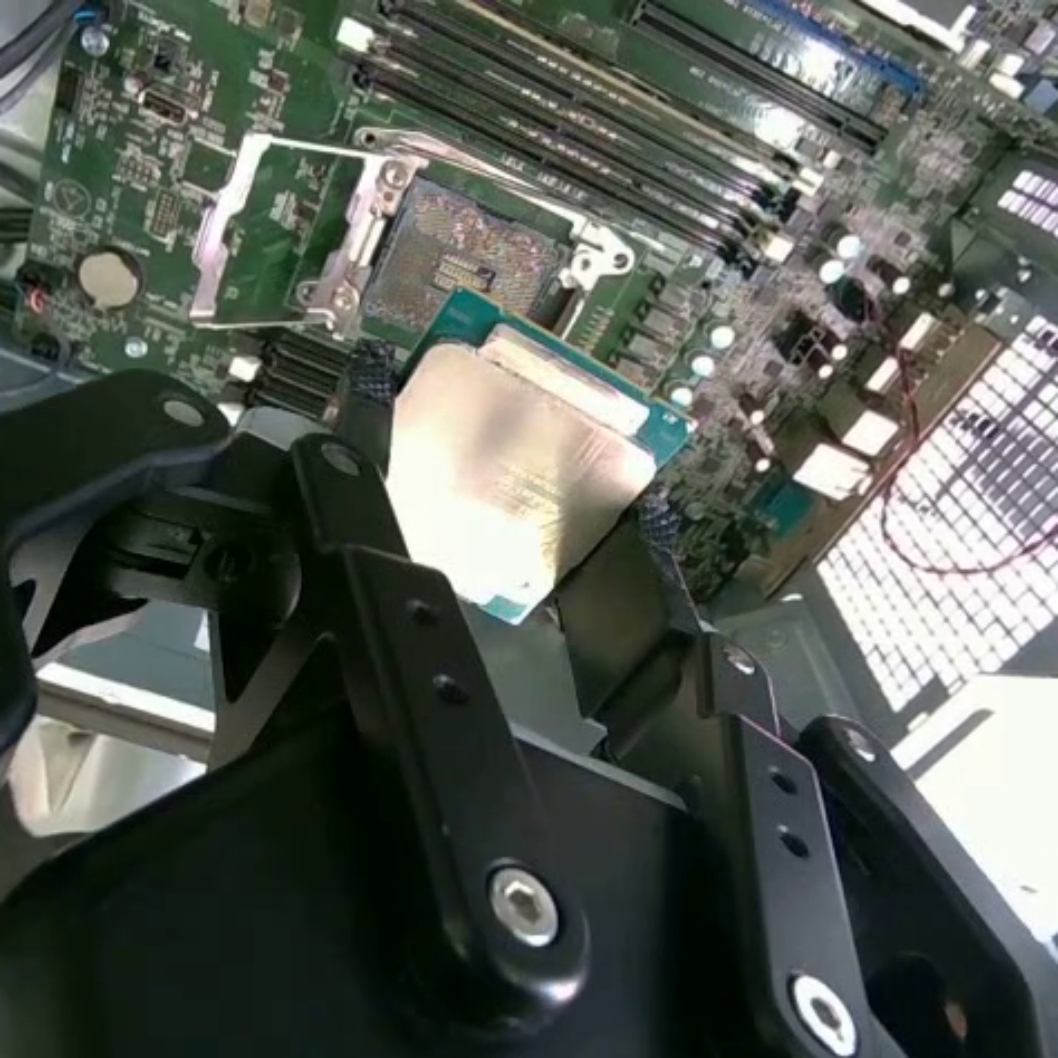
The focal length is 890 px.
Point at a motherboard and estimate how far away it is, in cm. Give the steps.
Pixel: (713, 190)
Opposite edges: (25, 299), (954, 299)
Size in pixels = 954 - 25 = 929 px
Physical size ≈ 32.3 cm
Distance from the camera = focal length * physical size / size in pixels = 890 * 32.3 / 929 = 30.9 cm
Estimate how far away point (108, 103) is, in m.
0.280
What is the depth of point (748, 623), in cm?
32.9
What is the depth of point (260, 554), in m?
0.107
